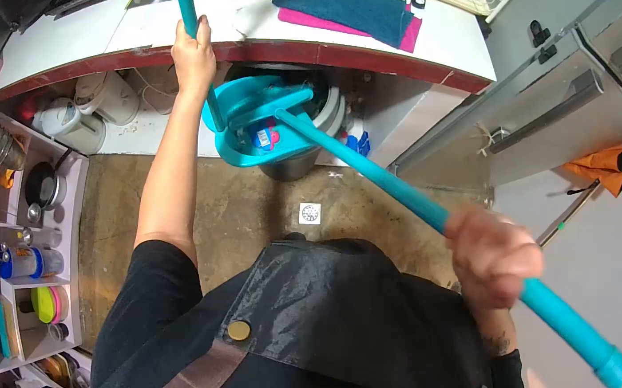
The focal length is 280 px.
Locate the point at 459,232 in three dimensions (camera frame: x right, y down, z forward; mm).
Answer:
(102, 27, 168)

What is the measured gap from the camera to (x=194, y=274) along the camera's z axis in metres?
0.263

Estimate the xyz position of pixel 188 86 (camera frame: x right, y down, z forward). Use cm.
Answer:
(-16.0, -14.1, 31.3)

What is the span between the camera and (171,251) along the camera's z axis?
271 mm

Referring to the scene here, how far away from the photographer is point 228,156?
0.562m

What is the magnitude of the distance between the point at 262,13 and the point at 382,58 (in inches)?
9.87

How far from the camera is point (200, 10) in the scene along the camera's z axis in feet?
1.449

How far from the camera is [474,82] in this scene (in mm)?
496

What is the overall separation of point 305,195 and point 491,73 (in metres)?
0.979

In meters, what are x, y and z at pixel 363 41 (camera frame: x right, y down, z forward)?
(0.098, -0.286, 0.449)

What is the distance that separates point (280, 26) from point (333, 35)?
0.099 m

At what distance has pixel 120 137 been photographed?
120.5cm

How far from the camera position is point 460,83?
514mm

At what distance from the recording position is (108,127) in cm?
120.4

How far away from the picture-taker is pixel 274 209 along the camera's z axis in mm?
1276
